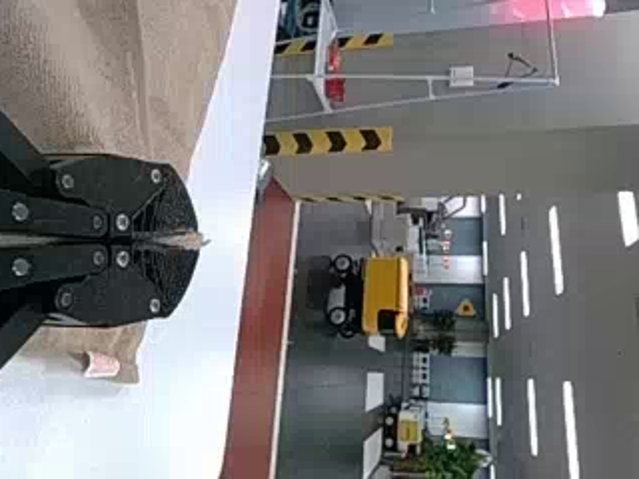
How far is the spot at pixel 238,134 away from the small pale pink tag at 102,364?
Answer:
1.0 ft.
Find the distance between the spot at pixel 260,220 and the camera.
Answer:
8.6 ft.
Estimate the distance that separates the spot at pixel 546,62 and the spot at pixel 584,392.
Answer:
14.1 ft.
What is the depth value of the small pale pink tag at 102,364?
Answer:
1.0 ft.
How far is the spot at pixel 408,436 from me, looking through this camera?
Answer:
25.7 ft.
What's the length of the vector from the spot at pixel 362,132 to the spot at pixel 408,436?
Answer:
23.2 ft.
